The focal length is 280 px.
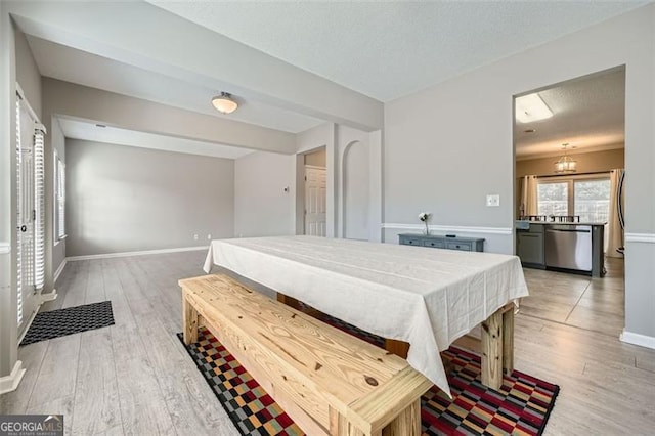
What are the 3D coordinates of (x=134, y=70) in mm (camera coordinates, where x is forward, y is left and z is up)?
(3072, 2103, 1612)

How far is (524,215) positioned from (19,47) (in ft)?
32.2

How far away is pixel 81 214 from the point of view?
604 cm

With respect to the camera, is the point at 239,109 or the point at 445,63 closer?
the point at 445,63

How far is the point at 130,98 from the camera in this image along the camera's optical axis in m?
3.80

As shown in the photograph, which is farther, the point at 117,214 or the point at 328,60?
the point at 117,214

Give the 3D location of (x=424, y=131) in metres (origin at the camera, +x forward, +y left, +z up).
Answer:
(3.67, -1.26, 1.13)

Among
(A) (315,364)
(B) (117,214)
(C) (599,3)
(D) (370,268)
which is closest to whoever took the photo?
(A) (315,364)

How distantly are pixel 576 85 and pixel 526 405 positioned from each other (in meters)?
3.82

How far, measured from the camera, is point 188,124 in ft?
14.2

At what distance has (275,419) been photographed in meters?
1.43

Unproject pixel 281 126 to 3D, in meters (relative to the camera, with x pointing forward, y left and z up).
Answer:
(5.20, 0.84, 1.69)

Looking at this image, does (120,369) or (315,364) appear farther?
(120,369)

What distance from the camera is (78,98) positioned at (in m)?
3.46

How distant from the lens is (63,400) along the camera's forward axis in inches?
61.2

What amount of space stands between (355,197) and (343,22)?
9.01 feet

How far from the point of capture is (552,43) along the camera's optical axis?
2.63m

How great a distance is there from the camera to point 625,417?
55.7 inches

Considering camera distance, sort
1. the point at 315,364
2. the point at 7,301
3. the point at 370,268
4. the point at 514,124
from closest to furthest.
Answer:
1. the point at 315,364
2. the point at 370,268
3. the point at 7,301
4. the point at 514,124

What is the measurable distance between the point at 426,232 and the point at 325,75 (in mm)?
2293

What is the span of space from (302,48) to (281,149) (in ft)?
9.58

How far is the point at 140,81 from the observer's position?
3.34 metres

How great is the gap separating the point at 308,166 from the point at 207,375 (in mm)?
4870
